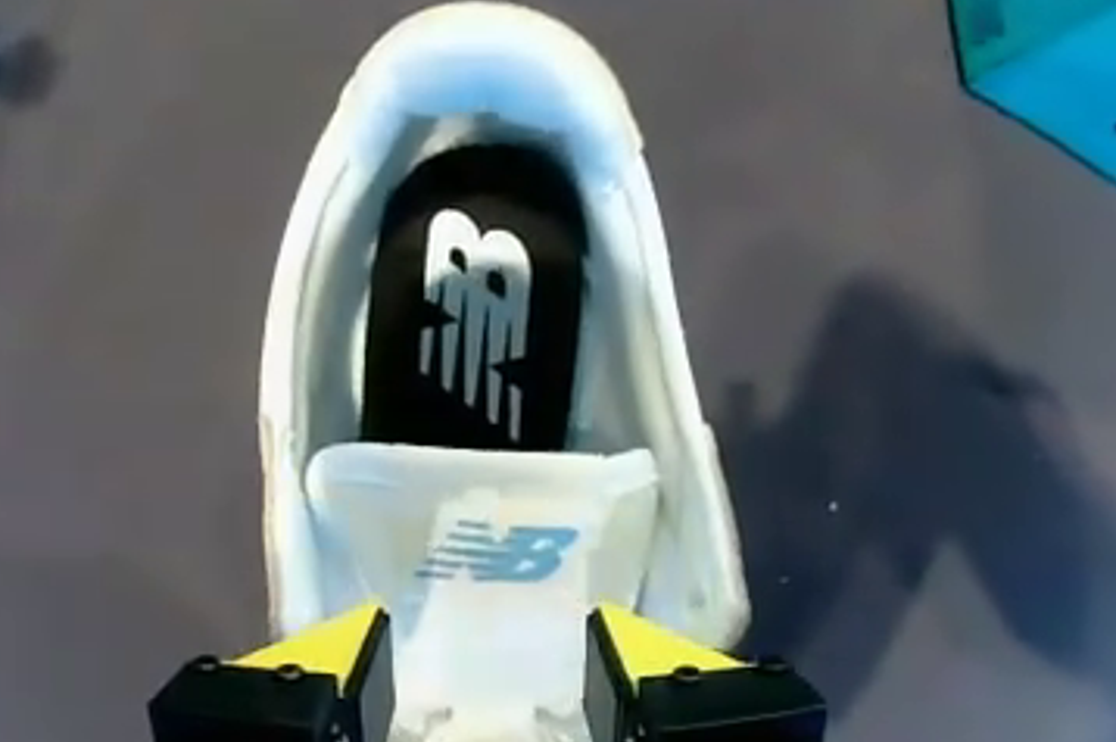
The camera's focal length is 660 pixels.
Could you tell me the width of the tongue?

My estimate is 5.7 cm.

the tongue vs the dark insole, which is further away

the dark insole

